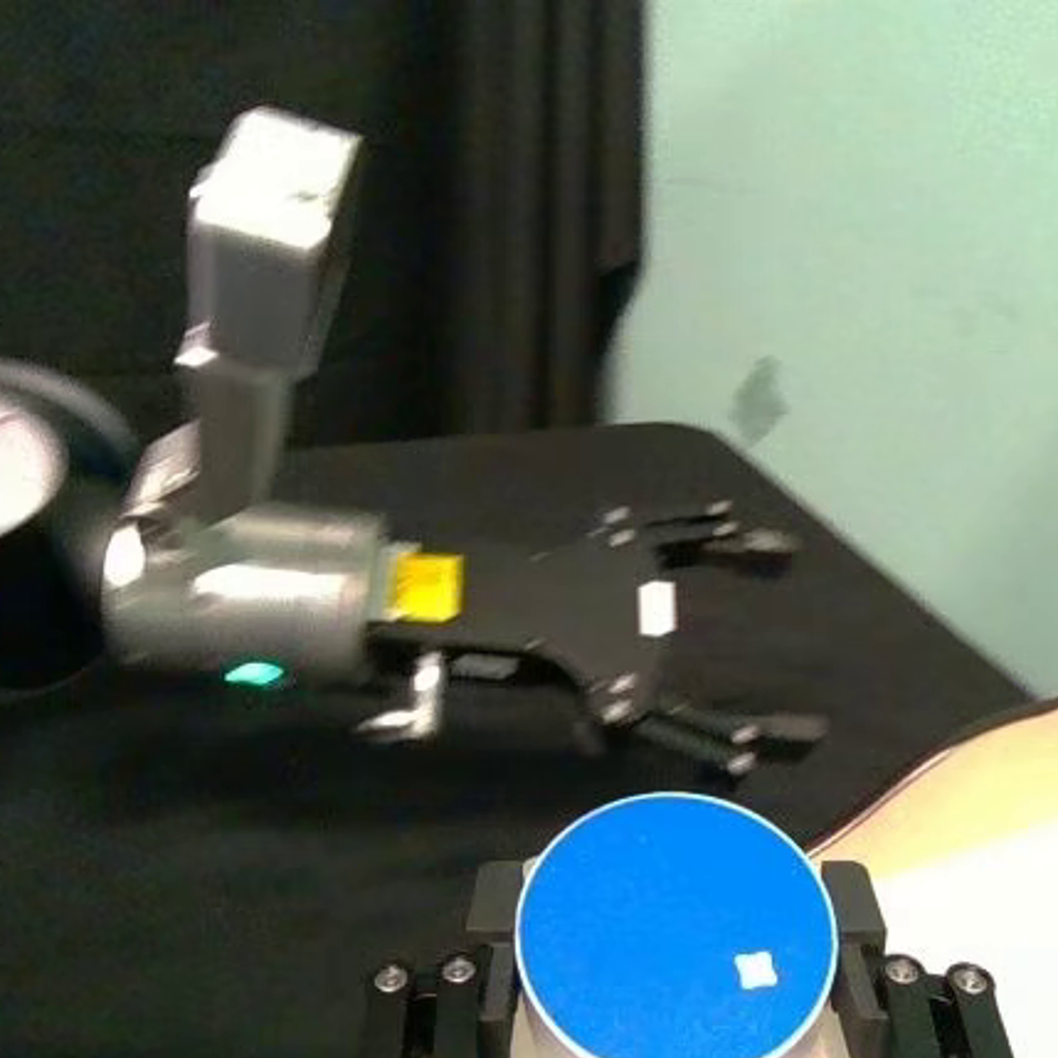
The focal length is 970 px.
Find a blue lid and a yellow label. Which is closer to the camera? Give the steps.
Blue lid: at (669, 987), depth ≈ 13.2 cm
Yellow label: at (427, 580), depth ≈ 31.6 cm
Comparison: 13.2 < 31.6
Closer to the camera: blue lid
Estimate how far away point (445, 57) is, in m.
0.830
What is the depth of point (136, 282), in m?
0.764
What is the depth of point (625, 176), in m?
0.868
